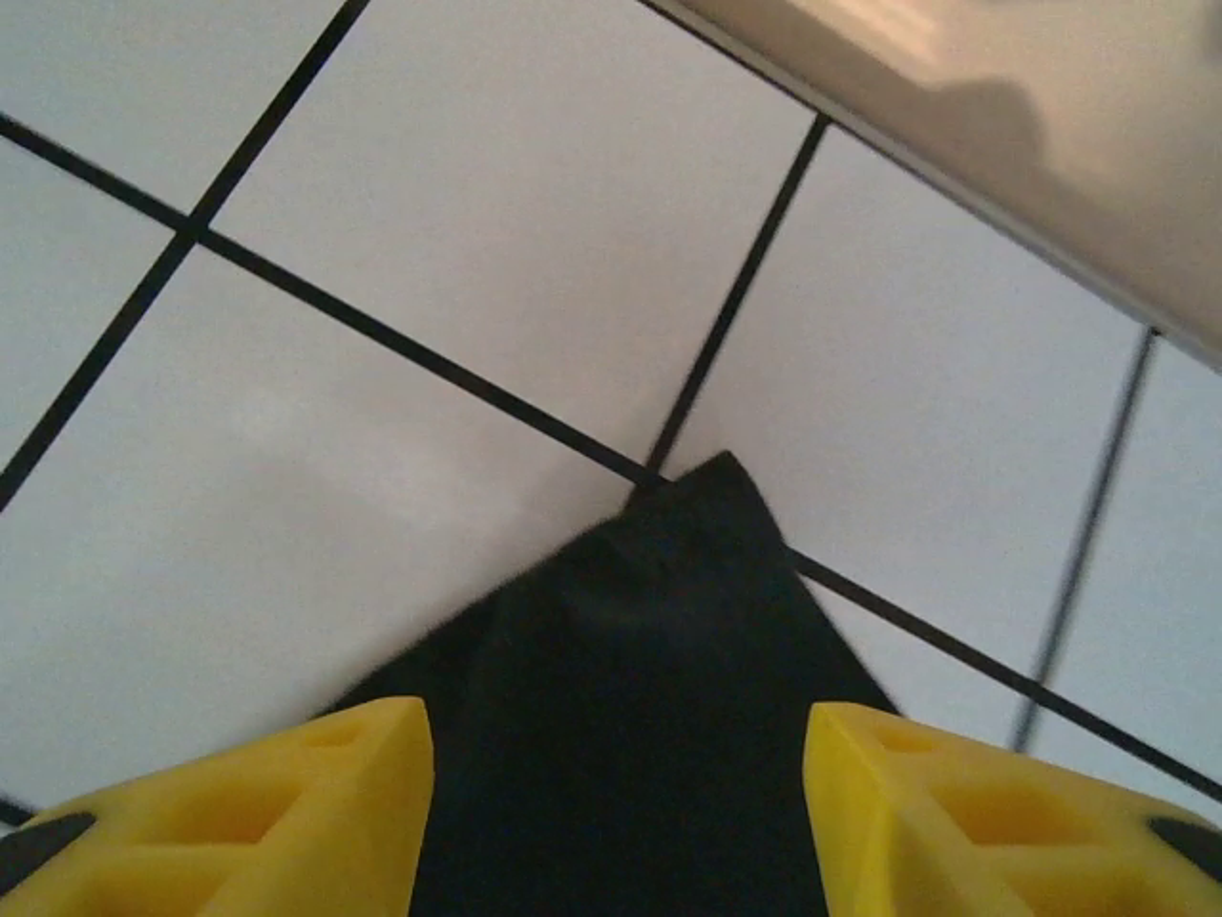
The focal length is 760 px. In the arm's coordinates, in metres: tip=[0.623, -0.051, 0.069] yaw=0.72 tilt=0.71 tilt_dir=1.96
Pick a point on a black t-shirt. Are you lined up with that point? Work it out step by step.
Black t-shirt: at (650, 726)
Going straight down, the gripper lands at: (545, 697)
Offset right in the picture ≈ 0.020 m
Offset up in the picture ≈ -0.006 m
Picture right, in the arm's axes = (cos(yaw), sin(yaw)) = (cos(0.72), sin(0.72)) = (0.752, 0.659)
Picture up, in the arm's axes = (-sin(yaw), cos(yaw)) = (-0.659, 0.752)
Move = offset right × picture right + offset up × picture up = 0.020 × (0.752, 0.659) + (-0.006) × (-0.659, 0.752) = (0.019, 0.009) m
Target = tip + move = (0.623, -0.051) + (0.019, 0.009) = (0.642, -0.042) m
Distance to move = √(0.019² + 0.009²) = 0.021 m
Lined up (within 0.02 m)? 0.021 ≥ 0.02, so no
